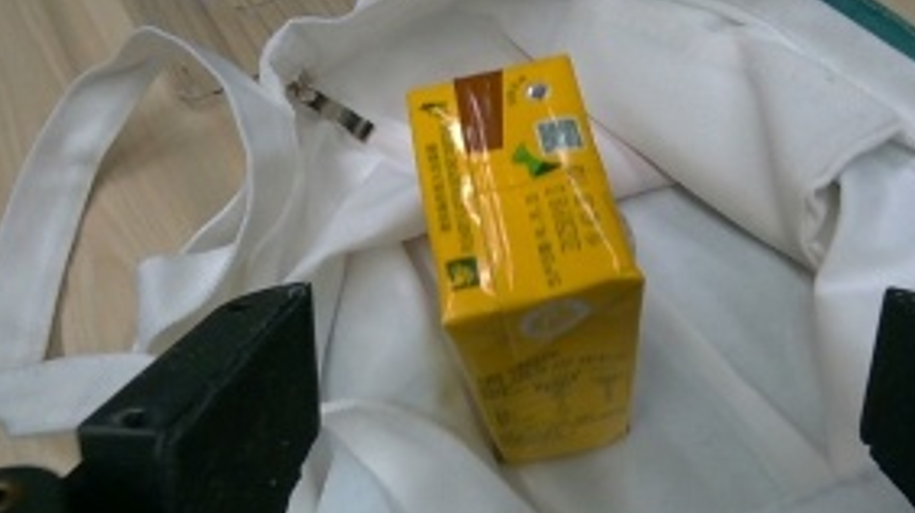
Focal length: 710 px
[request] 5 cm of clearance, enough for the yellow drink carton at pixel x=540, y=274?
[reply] Yep
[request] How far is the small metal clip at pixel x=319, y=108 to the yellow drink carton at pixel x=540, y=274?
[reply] 16.9 cm
